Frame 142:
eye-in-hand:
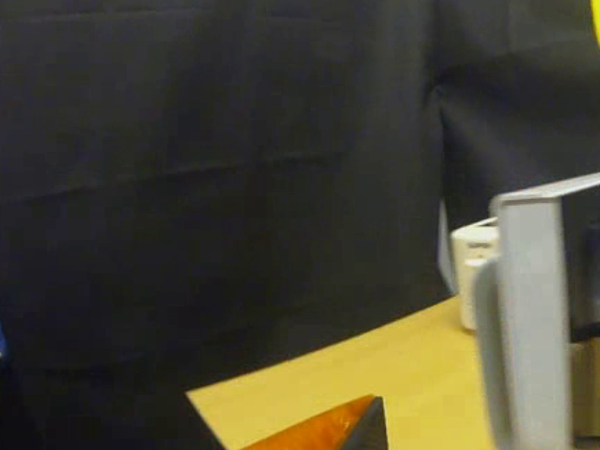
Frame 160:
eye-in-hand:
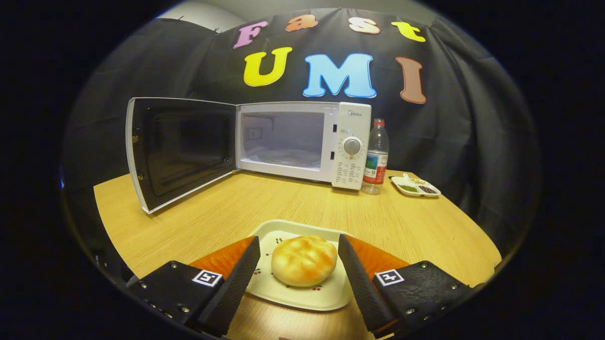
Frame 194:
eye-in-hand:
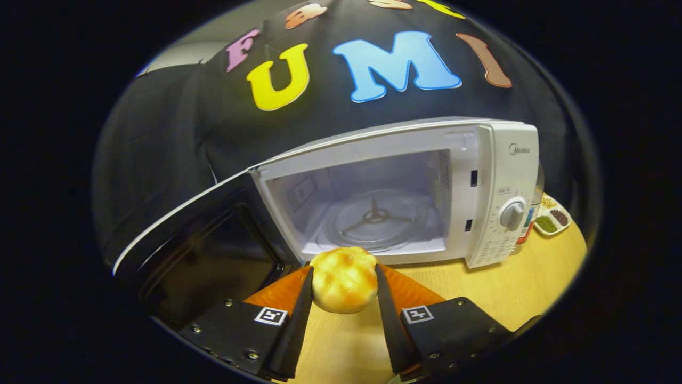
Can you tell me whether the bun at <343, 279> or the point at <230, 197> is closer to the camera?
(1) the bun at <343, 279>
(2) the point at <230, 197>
1
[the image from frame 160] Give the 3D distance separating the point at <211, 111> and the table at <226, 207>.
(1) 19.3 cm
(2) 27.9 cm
2
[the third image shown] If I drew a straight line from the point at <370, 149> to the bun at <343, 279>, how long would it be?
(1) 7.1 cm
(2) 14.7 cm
2
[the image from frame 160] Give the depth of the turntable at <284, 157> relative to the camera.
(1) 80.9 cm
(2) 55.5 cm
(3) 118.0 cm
2
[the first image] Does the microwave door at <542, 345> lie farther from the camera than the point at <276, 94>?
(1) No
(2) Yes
1
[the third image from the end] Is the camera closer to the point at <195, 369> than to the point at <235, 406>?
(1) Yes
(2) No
2
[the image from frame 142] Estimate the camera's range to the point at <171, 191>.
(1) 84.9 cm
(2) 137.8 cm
1
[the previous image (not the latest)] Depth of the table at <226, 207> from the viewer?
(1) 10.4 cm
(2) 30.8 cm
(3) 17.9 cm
2
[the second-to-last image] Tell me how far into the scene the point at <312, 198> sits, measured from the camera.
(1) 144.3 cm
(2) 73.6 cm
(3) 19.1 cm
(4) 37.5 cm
4
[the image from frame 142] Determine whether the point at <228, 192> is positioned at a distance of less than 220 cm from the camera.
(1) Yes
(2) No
1
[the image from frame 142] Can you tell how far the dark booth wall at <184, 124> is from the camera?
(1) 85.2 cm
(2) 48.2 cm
1
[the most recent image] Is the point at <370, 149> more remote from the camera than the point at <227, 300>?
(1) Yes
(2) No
1
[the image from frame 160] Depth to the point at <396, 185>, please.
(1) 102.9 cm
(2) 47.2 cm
2
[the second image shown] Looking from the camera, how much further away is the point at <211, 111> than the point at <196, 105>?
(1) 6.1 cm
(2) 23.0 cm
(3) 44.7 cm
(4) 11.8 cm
1
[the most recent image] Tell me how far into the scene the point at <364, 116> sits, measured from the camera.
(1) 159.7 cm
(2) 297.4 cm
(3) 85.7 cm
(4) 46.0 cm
4
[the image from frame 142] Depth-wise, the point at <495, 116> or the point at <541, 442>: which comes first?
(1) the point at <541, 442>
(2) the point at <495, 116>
1
